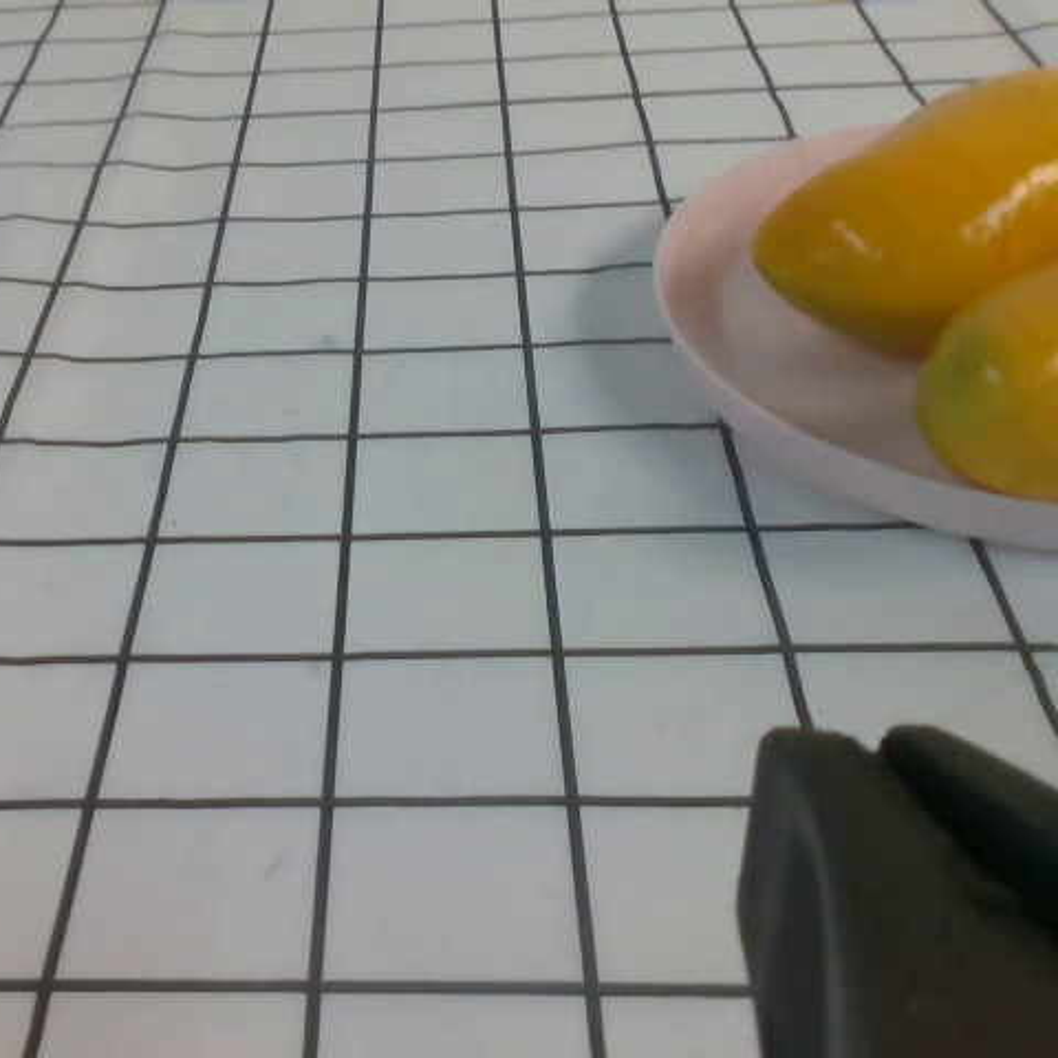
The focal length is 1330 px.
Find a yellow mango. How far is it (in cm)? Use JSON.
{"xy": [986, 395], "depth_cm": 27.0}
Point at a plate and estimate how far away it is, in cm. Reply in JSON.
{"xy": [825, 406], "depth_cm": 34.3}
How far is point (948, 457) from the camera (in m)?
0.287
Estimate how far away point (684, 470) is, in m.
0.332
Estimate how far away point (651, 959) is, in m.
0.236
